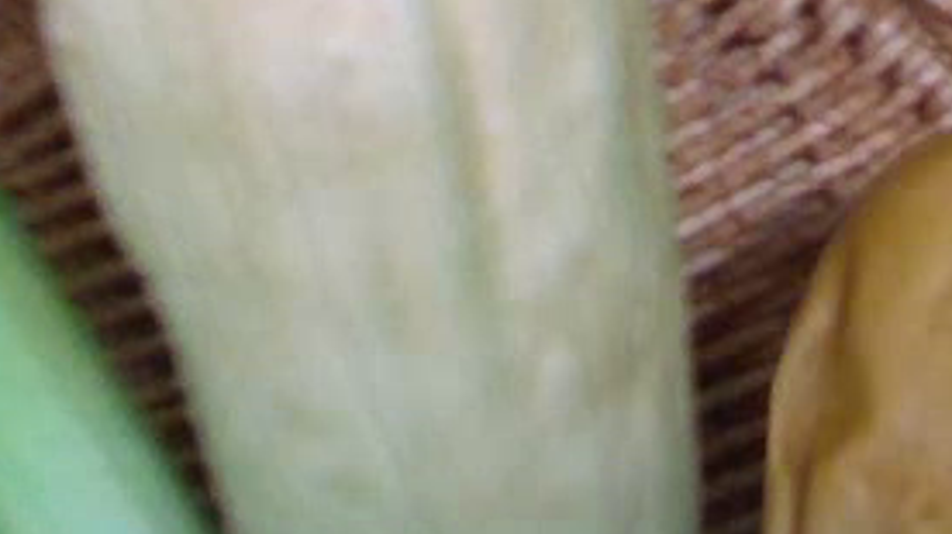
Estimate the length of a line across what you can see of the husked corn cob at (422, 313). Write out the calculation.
True size ~ 4.8 cm
Endpoints: (170, 340), (685, 286)
Size in pixels = sqrt((685 - 170)**2 + (340 - 286)**2) = 518 px
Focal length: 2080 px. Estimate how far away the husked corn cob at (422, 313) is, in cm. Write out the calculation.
Depth = focal length * true size / size in pixels = 2080 * 4.8 / 518 = 19.3 cm
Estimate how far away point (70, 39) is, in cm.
18.0
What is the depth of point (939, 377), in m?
0.19
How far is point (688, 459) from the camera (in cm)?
20.7
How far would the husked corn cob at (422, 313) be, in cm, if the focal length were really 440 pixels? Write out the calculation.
Depth = focal length * true size / size in pixels = 440 * 4.8 / 518 = 4.1 cm
